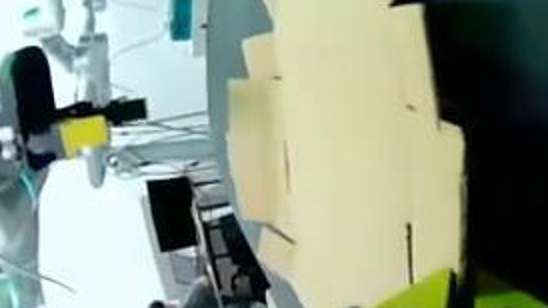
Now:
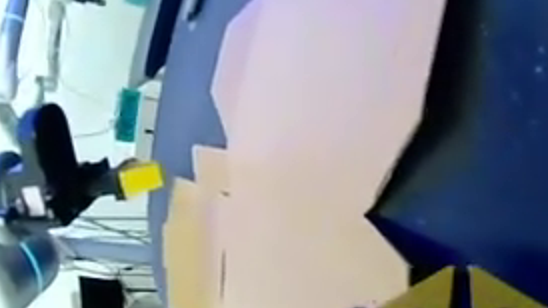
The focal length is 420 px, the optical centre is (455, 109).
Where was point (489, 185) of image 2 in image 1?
[543, 71]
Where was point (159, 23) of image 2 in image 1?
out of view
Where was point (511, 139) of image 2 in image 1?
out of view
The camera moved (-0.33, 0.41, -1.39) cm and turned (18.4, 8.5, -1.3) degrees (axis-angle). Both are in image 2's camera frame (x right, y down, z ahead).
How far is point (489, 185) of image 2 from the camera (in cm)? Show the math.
Same point in image 1: (543, 71)
Lens distortion: small
Without the rotation = (543, 71) rotated by (-18.4, -8.5, 1.3) degrees = (480, 209)
Shift in y = 209 - 185 = 24 px
Pixels from centre = 209 - 109 = 100 px
Depth = (focal length · move down - pixels from centre · move ahead) / shift = (420 · 0.41 - 100 · (-1.39)) / 24 = (172.2 - (-139)) / 24 = 311.2 / 24 = 13.0 cm
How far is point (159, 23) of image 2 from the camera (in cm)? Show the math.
Same point in image 1: out of view, so can't triangulate
Depth by eye ≈ 105.3 cm
